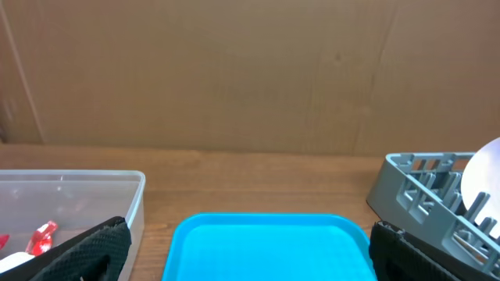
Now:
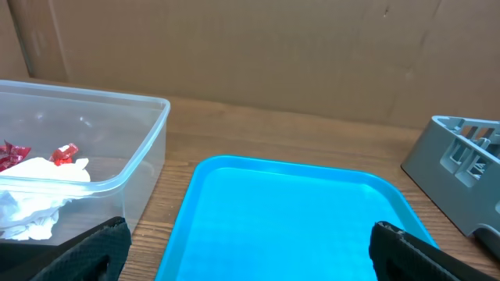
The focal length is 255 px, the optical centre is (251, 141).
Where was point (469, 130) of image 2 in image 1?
[420, 163]
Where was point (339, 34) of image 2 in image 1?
[299, 81]
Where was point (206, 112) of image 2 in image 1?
[182, 163]
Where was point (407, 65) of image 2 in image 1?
[363, 103]
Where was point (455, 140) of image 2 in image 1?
[406, 180]
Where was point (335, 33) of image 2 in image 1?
[296, 80]
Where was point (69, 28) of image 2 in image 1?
[41, 93]
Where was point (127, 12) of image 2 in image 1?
[99, 76]
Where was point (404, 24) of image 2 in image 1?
[355, 69]
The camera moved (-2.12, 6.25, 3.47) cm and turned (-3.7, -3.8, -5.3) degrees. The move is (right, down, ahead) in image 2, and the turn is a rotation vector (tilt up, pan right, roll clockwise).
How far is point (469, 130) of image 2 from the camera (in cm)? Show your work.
Match in image 1: (420, 163)
Lens distortion: small
Without the rotation = (420, 163) rotated by (3.7, 3.8, 5.3) degrees = (442, 164)
Disparity in y = 164 − 130 = 34 px
Pixels from centre = 164 − 141 = 23 px
Depth = (focal length × move down − pixels from centre × move ahead) / disparity = (255 × 6.25 − 23 × 3.47) / 34 = (1593.75 − 79.81) / 34 = 1513.94 / 34 = 44.5 cm
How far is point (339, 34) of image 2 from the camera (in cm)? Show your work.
Match in image 1: (299, 81)
Lens distortion: small
Without the rotation = (299, 81) rotated by (3.7, 3.8, 5.3) degrees = (324, 68)
Disparity in y = 68 − 34 = 34 px
Pixels from centre = 68 − 141 = -73 px
Depth = (focal length × move down − pixels from centre × move ahead) / disparity = (255 × 6.25 − (-73) × 3.47) / 34 = (1593.75 − (-253.31)) / 34 = 1847.06 / 34 = 54.3 cm
